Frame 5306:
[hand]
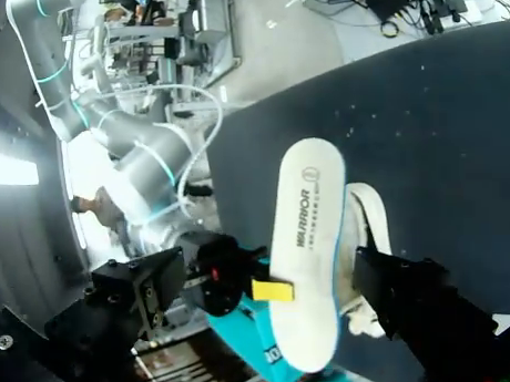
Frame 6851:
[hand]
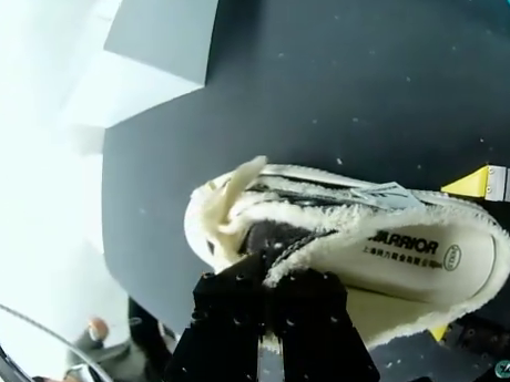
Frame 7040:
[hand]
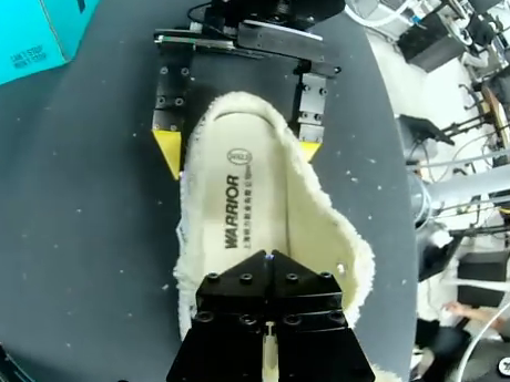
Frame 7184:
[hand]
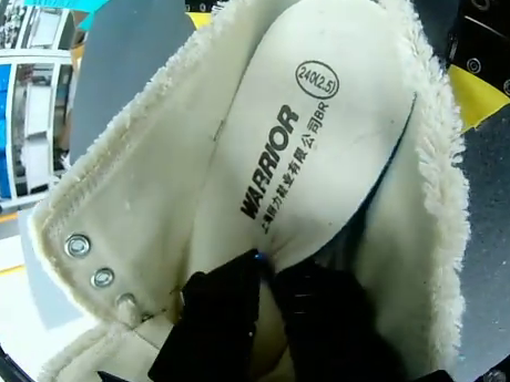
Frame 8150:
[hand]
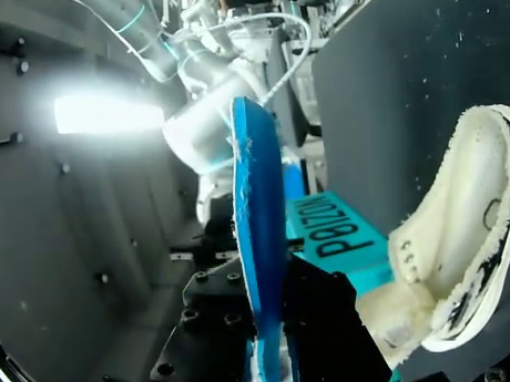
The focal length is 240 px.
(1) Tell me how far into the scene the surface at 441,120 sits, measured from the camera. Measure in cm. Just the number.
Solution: 17.7
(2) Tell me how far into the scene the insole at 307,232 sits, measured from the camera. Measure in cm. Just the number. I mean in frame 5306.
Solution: 19.5
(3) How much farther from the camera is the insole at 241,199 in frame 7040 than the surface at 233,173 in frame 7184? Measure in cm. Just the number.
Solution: 6.9
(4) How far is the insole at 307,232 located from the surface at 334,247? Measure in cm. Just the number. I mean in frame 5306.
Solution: 3.0
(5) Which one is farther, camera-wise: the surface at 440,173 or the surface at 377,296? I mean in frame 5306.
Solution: surface at 440,173
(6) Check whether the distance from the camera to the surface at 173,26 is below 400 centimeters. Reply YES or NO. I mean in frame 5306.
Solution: YES
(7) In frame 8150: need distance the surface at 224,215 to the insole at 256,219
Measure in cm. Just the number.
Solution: 18.4
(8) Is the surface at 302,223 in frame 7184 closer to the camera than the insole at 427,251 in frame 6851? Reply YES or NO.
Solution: YES
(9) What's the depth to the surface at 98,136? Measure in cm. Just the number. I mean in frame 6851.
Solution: 109.7
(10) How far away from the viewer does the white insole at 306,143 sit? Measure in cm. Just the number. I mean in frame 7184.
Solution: 7.8
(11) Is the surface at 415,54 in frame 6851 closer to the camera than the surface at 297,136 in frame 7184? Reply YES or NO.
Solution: NO
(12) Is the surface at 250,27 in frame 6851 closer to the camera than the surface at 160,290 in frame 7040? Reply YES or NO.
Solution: NO
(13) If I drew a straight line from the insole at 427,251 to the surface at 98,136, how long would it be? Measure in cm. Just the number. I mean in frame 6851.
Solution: 144.6
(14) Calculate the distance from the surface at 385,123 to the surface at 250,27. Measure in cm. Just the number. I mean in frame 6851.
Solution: 19.4
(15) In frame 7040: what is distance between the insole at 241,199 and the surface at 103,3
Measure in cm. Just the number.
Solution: 28.2
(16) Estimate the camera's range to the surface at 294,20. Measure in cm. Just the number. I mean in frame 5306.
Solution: 117.4
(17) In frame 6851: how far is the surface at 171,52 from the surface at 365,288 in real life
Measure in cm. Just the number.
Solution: 28.8
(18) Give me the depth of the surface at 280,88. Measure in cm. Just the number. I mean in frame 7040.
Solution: 22.0
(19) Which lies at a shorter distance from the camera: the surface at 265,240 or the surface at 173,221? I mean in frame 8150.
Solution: surface at 265,240
